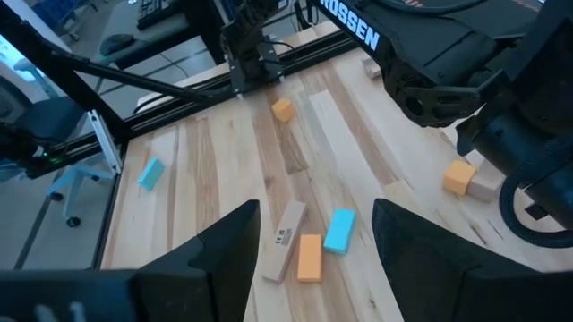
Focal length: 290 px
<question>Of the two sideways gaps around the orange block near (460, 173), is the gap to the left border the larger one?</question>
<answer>yes</answer>
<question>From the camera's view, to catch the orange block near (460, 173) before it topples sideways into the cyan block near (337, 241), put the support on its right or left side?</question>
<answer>left</answer>
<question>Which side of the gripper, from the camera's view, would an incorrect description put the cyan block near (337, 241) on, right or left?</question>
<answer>left</answer>
